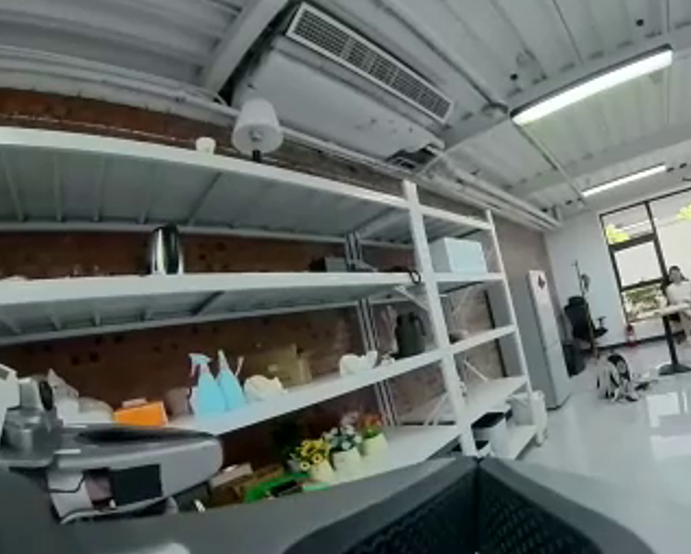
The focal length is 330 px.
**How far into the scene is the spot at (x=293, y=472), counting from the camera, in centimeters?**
132.4

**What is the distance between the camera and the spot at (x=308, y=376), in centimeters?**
142.7

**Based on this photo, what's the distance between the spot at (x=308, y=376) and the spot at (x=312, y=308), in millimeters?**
554

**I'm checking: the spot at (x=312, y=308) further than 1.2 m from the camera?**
yes

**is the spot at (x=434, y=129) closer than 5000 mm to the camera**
yes

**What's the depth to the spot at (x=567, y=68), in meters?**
1.894

